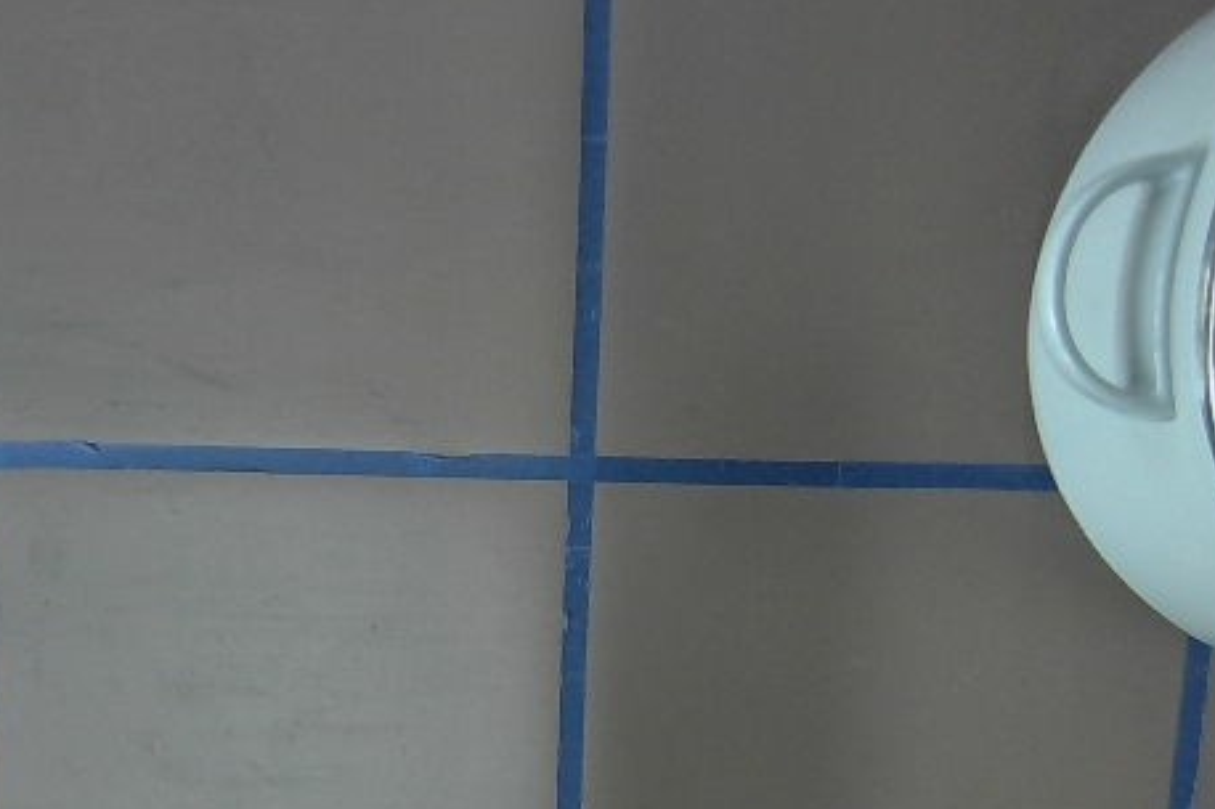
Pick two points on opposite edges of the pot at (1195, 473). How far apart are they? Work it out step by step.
Actual span ≈ 19.4 cm
Edges: (1184, 35), (1184, 627)
Apparent span = 627 - 35 = 592 px
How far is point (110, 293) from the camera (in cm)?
46.9
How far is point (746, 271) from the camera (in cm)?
45.9
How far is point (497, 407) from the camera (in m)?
0.47
